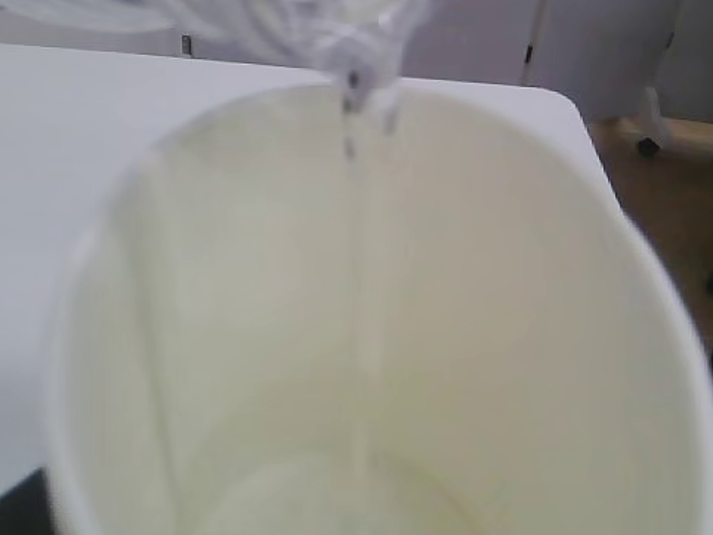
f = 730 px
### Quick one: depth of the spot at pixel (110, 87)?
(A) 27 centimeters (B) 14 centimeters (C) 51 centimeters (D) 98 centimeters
(C)

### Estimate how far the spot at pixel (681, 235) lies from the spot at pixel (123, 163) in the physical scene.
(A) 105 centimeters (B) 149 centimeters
(B)

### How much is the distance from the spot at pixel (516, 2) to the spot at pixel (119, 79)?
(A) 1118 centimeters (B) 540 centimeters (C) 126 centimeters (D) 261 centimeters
(C)

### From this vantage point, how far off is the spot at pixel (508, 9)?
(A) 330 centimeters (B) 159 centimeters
(B)

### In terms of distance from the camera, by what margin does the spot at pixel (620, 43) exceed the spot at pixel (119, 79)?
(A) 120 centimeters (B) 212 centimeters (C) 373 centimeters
(A)

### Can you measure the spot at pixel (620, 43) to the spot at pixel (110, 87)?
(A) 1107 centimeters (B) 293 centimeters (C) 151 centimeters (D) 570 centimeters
(C)

